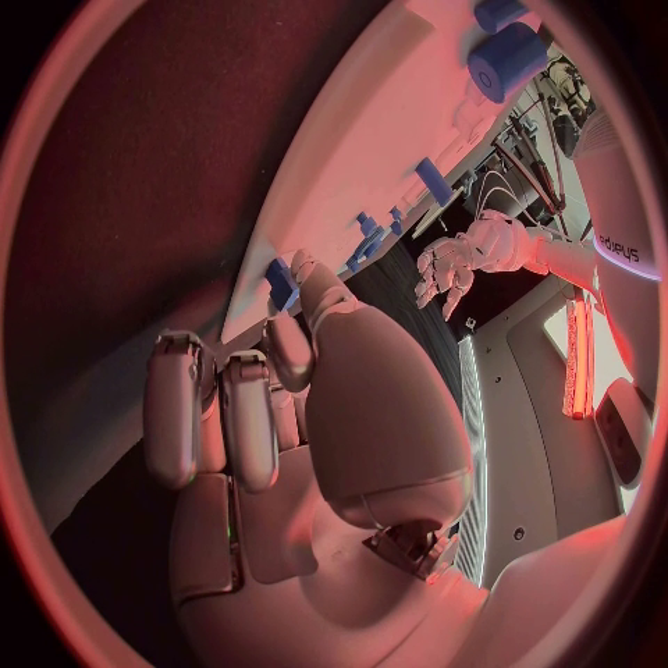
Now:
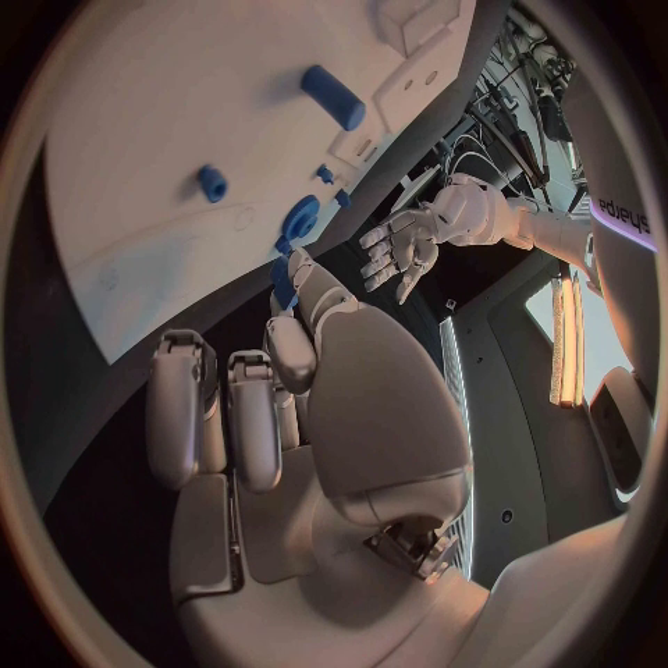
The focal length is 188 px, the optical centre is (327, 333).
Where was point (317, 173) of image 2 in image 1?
[391, 212]
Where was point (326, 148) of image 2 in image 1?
[402, 195]
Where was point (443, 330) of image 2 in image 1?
[462, 348]
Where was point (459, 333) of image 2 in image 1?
[479, 352]
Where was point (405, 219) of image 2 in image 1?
[446, 248]
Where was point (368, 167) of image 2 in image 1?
[417, 203]
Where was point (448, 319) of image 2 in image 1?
[468, 338]
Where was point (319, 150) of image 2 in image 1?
[398, 197]
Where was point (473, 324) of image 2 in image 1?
[492, 344]
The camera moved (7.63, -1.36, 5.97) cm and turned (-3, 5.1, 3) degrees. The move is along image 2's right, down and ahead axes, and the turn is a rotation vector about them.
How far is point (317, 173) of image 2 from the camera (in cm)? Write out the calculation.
Match in image 1: (391, 212)
Lens distortion: too large to triangulate
Estimated depth ≈ 19.0 cm
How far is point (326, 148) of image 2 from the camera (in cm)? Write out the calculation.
Match in image 1: (402, 195)
Lens distortion: too large to triangulate
Estimated depth ≈ 15.9 cm
